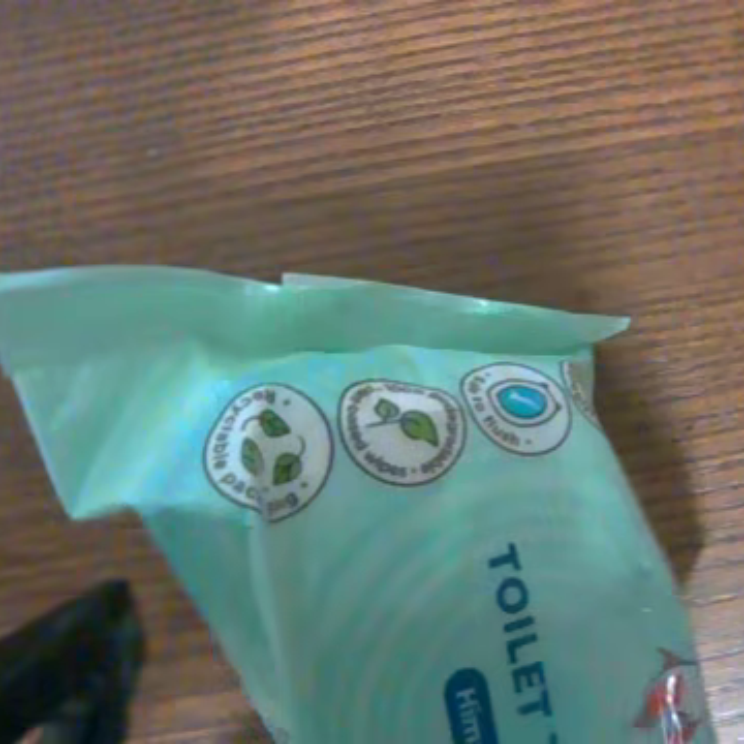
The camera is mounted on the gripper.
Input: What's the distance to the mint-green plastic packet seen at [443, 561] from the camera position, in inches?
Output: 2.8
Input: side-to-side offset of the mint-green plastic packet seen at [443, 561] from fingertips
(in inches) Use signs: + is right.
Output: -0.1
Input: For the gripper to line up with the mint-green plastic packet seen at [443, 561], what vertical move in the gripper's own frame is needed, in inches? Use signs: + is up.
Output: +0.9
